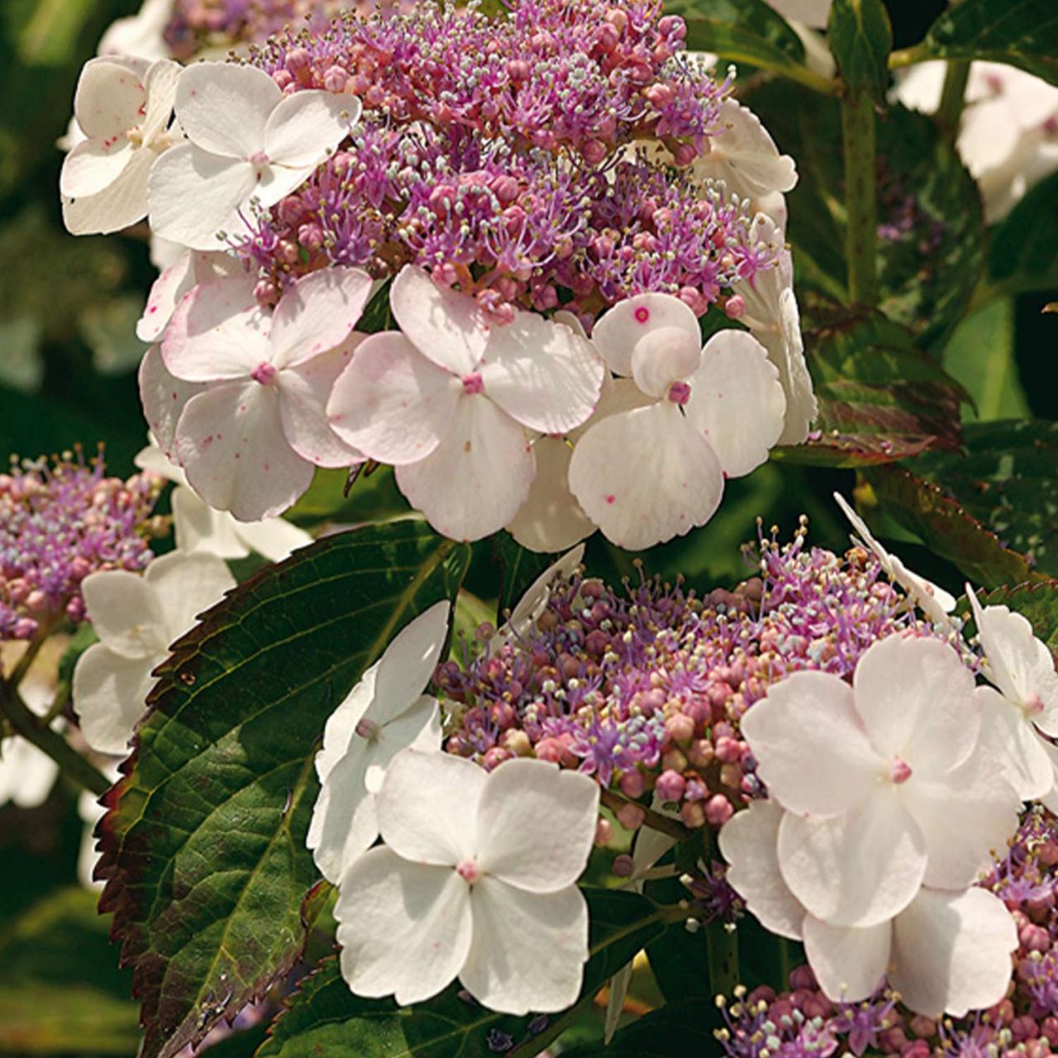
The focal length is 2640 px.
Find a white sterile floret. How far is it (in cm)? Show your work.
Location: (881, 781)
Opposite edges: (871, 925), (894, 635)
Apparent size = √((894 - 871)² + (925 - 635)²) = 291 px
True size ≈ 4.0 cm
Depth = focal length · true size / apparent size = 2640 · 4.0 / 291 = 36.3 cm
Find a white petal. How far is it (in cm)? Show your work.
Location: (401, 926)
Opposite edges: (388, 849), (412, 1002)
Apparent size = √((412 - 388)² + (1002 - 849)²) = 155 px
True size ≈ 2.1 cm
Depth = focal length · true size / apparent size = 2640 · 2.1 / 155 = 35.8 cm
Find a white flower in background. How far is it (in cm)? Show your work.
Location: (898, 947)
Opposite edges: (722, 852), (1005, 985)
Apparent size = √((1005 - 722)² + (985 - 852)²) = 313 px
True size ≈ 4.3 cm
Depth = focal length · true size / apparent size = 2640 · 4.3 / 313 = 36.3 cm
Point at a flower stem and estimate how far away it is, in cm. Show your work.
Location: (860, 197)
Opposite edges: (856, 91), (866, 307)
Apparent size = √((866 - 856)² + (307 - 91)²) = 216 px
True size ≈ 4.1 cm
Depth = focal length · true size / apparent size = 2640 · 4.1 / 216 = 50.1 cm
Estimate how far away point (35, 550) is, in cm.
50.1
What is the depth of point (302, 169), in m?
0.394
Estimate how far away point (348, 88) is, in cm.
40.3
